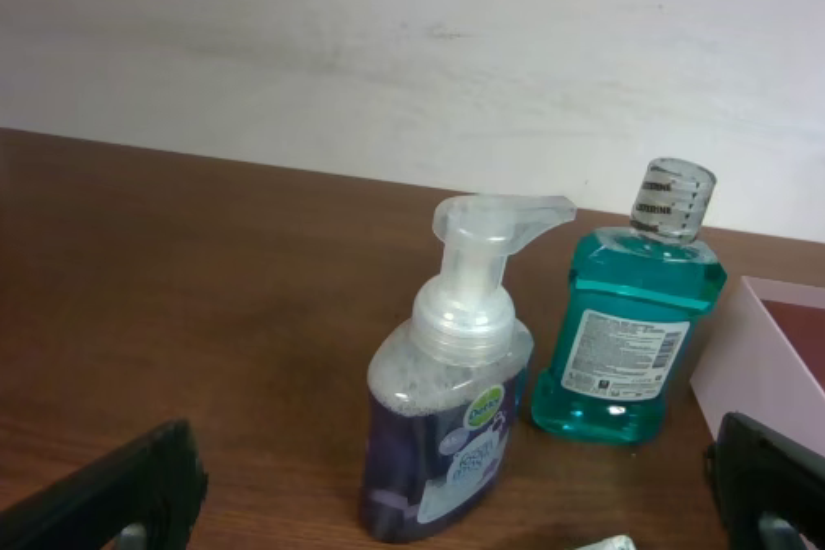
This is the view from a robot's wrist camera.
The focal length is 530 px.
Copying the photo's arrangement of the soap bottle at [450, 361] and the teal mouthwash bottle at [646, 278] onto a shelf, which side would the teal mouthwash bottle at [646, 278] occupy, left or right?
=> right
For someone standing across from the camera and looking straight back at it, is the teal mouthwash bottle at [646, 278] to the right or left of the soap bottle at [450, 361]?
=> left
